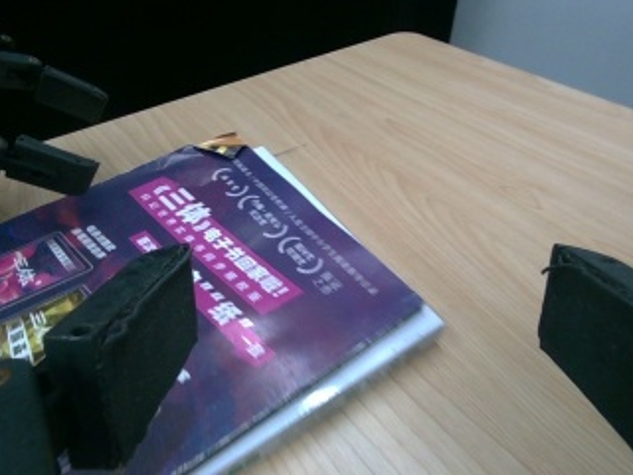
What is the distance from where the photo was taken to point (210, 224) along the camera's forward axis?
246 mm

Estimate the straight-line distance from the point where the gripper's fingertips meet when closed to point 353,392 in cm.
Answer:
9.9

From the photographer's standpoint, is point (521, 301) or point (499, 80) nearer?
point (521, 301)

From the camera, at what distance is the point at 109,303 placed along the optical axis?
2.83 inches

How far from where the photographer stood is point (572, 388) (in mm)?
190

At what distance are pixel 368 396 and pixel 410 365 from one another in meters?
0.026

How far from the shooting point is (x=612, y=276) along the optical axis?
0.248 ft

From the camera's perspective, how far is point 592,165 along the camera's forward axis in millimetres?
314

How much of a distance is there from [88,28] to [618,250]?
1.303m

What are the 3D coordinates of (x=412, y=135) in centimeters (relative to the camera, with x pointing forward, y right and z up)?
(35.6, 8.0, 8.5)

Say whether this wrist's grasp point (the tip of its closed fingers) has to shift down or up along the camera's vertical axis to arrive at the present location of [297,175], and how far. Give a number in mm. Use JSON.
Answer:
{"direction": "up", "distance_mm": 53}

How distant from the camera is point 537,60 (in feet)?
4.688

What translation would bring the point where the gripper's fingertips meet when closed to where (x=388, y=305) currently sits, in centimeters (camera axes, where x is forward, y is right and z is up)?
(8.5, 2.1, -2.5)

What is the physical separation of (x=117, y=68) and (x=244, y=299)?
1.272 meters

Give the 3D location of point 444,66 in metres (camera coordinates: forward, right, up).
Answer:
(0.459, 0.138, 0.185)

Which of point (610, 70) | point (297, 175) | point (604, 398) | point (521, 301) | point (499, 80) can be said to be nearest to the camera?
point (604, 398)

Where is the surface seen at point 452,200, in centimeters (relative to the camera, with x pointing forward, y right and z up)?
(29.2, 9.3, 2.5)

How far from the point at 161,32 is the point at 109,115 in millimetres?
291

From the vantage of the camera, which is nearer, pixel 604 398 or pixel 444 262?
pixel 604 398

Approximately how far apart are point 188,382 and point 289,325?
1.89 inches

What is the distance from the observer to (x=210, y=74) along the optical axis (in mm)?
1431

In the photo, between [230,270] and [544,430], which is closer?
[544,430]

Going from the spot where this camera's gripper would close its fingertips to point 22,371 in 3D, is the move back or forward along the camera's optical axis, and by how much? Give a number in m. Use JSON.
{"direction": "back", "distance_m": 0.050}

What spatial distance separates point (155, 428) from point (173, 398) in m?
0.012

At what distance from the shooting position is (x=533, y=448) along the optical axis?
17.3 centimetres

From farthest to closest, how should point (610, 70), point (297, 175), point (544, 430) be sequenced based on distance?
point (610, 70), point (297, 175), point (544, 430)

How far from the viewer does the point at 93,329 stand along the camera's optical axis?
6.4 centimetres
